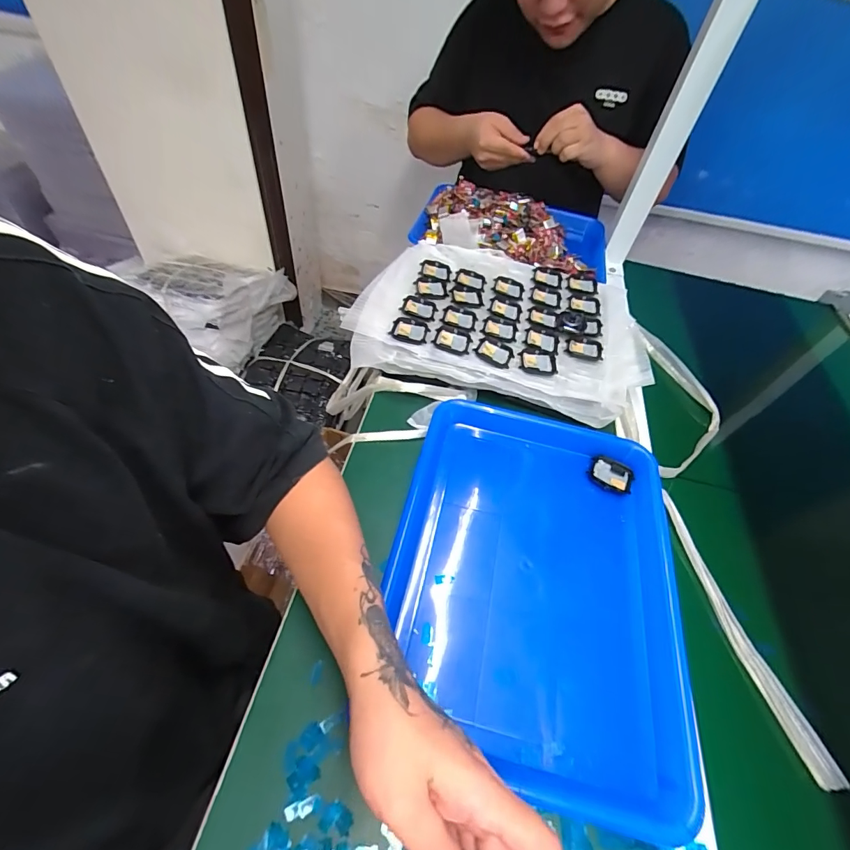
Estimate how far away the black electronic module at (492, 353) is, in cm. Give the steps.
Edges: (477, 345), (510, 360)
Physical size ~ 4.5 cm
Size in pixels = sqrt((510 - 477)**2 + (360 - 345)**2) = 36 px
Focal length ~ 420 px
Distance from the camera = focal length * physical size / size in pixels = 420 * 4.5 / 36 = 52.5 cm
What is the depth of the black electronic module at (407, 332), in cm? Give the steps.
Edges: (392, 324), (427, 336)
Physical size ~ 4.7 cm
Size in pixels = sqrt((427 - 392)**2 + (336 - 324)**2) = 37 px
Distance from the camera = focal length * physical size / size in pixels = 420 * 4.7 / 37 = 53.4 cm
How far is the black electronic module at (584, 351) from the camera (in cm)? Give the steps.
Edges: (566, 346), (602, 351)
Physical size ~ 4.8 cm
Size in pixels = sqrt((602 - 566)**2 + (351 - 346)**2) = 36 px
Distance from the camera = focal length * physical size / size in pixels = 420 * 4.8 / 36 = 56.0 cm
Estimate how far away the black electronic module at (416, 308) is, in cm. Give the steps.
Edges: (403, 300), (437, 310)
Physical size ~ 4.8 cm
Size in pixels = sqrt((437 - 403)**2 + (310 - 300)**2) = 35 px
Distance from the camera = focal length * physical size / size in pixels = 420 * 4.8 / 35 = 57.6 cm
